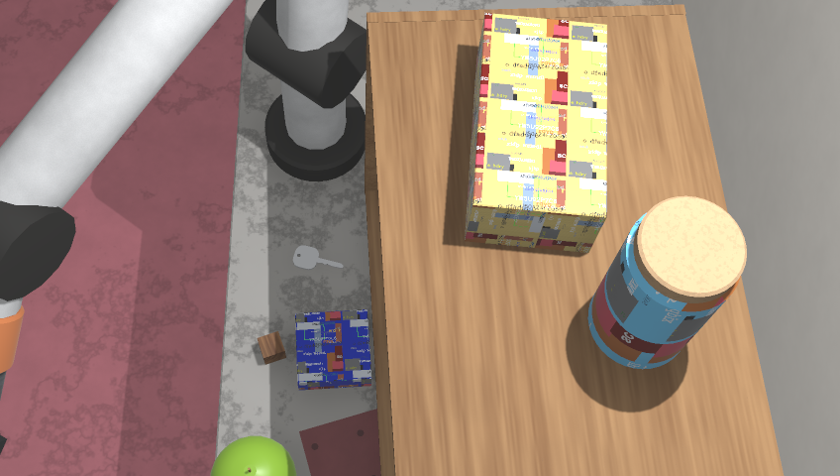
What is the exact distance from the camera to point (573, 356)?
2.521 feet

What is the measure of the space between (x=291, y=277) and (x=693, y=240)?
0.575 meters

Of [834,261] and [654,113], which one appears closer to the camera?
[654,113]

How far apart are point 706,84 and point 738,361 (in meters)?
1.073

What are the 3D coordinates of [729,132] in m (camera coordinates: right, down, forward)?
(0.491, -0.167, 1.646)

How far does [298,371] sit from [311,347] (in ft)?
0.093

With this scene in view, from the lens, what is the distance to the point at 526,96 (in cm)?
78.3

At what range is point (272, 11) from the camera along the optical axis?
100.0 cm

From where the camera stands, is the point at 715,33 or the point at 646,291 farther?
the point at 715,33

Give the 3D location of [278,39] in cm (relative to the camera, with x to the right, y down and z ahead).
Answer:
(-13.6, -19.1, 99.8)

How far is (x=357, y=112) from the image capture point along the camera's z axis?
1181mm

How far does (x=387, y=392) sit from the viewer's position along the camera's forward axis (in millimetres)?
1073

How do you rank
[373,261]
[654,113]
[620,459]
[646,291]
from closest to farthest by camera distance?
1. [646,291]
2. [620,459]
3. [654,113]
4. [373,261]

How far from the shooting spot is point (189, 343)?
1.732m

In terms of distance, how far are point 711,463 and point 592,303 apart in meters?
0.140

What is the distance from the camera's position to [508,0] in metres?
1.301

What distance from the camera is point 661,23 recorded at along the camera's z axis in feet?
2.947
